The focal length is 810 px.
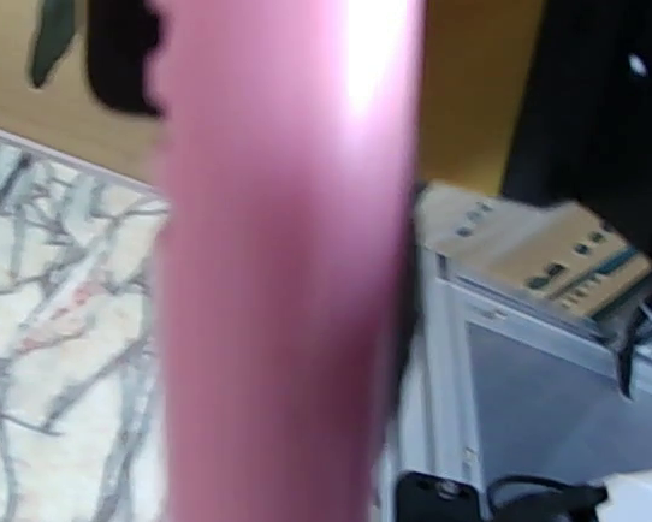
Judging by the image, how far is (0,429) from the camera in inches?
15.70

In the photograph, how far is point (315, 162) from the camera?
0.118ft

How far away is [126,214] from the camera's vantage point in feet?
1.75

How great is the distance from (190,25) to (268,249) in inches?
0.43

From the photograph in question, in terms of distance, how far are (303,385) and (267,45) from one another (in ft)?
0.05

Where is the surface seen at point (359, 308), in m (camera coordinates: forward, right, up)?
(0.039, 0.002, -0.002)

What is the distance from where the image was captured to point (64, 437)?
417 millimetres

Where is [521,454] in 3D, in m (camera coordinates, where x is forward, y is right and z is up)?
(0.607, 0.155, -0.150)

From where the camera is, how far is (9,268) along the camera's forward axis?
1.501ft

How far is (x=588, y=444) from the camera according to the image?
2.174 ft

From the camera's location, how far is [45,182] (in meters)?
0.51

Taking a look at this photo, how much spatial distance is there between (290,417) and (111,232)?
49.7cm

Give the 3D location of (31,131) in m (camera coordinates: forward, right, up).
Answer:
(0.578, -0.222, 0.100)

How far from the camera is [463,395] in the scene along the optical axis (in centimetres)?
60.9

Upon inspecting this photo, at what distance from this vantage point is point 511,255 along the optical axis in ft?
2.31

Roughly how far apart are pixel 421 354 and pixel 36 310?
293 mm
